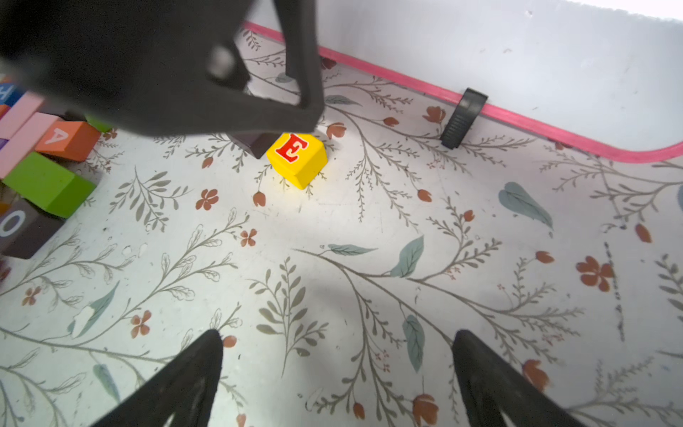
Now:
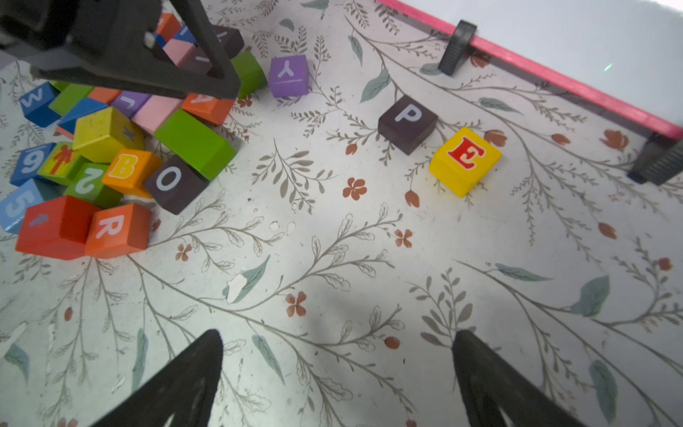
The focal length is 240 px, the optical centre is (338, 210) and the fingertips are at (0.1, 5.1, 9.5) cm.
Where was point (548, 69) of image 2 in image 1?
[372, 64]
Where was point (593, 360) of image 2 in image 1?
[407, 316]
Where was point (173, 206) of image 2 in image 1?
[20, 251]
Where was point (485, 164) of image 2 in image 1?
[307, 154]
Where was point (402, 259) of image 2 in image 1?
[246, 258]
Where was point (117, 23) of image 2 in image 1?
out of view
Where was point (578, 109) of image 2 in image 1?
[406, 93]
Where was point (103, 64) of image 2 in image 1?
out of view
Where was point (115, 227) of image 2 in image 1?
out of view
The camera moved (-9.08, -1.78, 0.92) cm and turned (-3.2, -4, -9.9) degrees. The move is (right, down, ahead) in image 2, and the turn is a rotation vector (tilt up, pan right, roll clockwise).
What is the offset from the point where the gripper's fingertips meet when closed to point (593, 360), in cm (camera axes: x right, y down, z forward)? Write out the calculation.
In image 1: (407, 316)
Lens distortion: small
Corrected for the turn = (407, 316) rotated by (3.2, 4, 9.9) degrees = (405, 314)
Parallax in x = 405 - 593 = -188 px
Pixels from centre = 405 - 338 = 67 px
Depth = (focal length × move right - pixels from centre × move ahead) / parallax = (240 × (-9.08) - 67 × 0.92) / (-188) = (-2179.2 - 61.64) / (-188) = -2240.84 / (-188) = 11.9 cm
Right of the camera ≈ 12.8 cm
Down from the camera ≈ 7.0 cm
From the fingertips = (right, down, depth) - fingertips = (12.8, 7.0, 11.9) - (0.1, 5.1, 9.5) = (12.7, 1.9, 2.4) cm
Between the fingers? no
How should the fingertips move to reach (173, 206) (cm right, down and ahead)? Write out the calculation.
In image 1: (20, 251)
Lens distortion: small
Corrected for the turn = (20, 251) rotated by (3.2, 4, 9.9) degrees = (62, 185)
Parallax in x = 62 - 173 = -111 px
Pixels from centre = 62 - 338 = -276 px
Depth = (focal length × move right - pixels from centre × move ahead) / parallax = (240 × (-9.08) - (-276) × 0.92) / (-111) = (-2179.2 - (-253.92)) / (-111) = -1925.28 / (-111) = 17.3 cm
Right of the camera = (x - centre x) × depth / focal length = (173 - 338) × 17.3 / 240 = -11.9 cm
Down from the camera = (y - centre y) × depth / focal length = (206 - 210) × 17.3 / 240 = -0.3 cm
From the fingertips = (right, down, depth) - fingertips = (-11.9, -0.3, 17.3) - (0.1, 5.1, 9.5) = (-12.0, -5.4, 7.8) cm
Between the fingers? no
